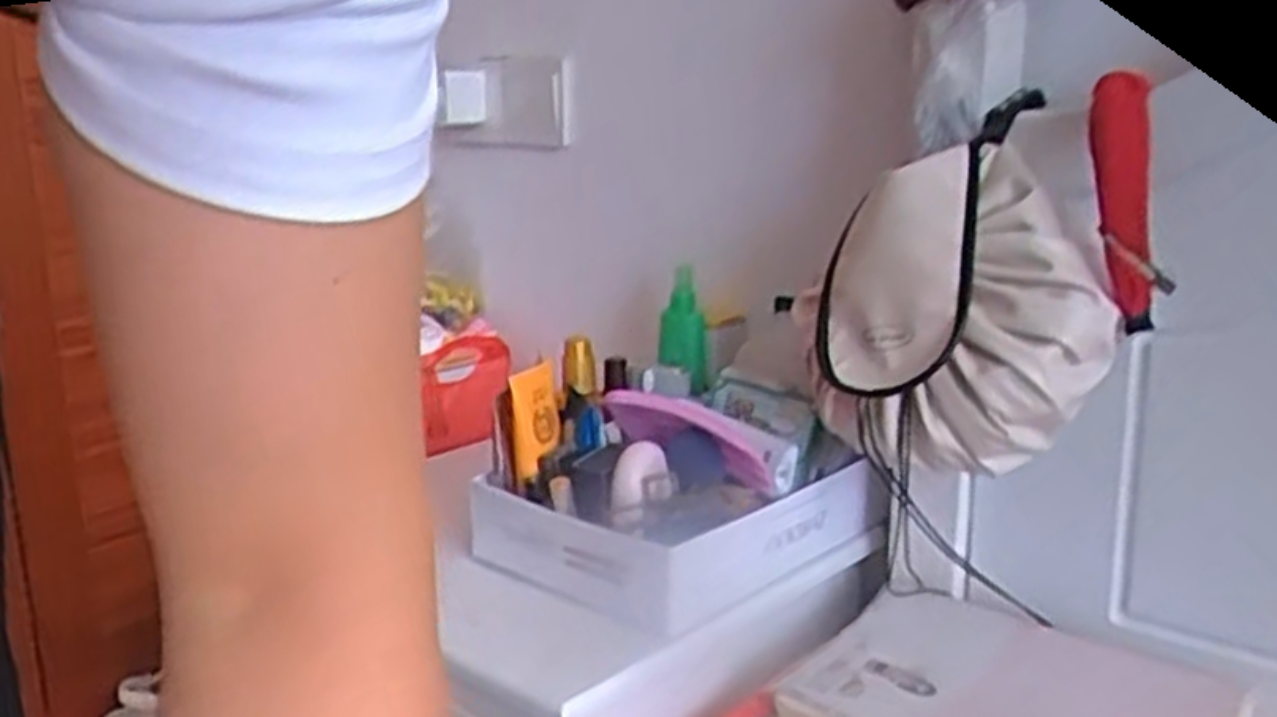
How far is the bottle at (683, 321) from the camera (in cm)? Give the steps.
Opposite edges: (689, 264), (692, 394)
True span ≈ 12.0 cm
Apparent span = √((692 - 689)² + (394 - 264)²) = 130 px
Focal length ≈ 1170 px
Depth = focal length × true span / apparent span = 1170 × 12.0 / 130 = 108.0 cm
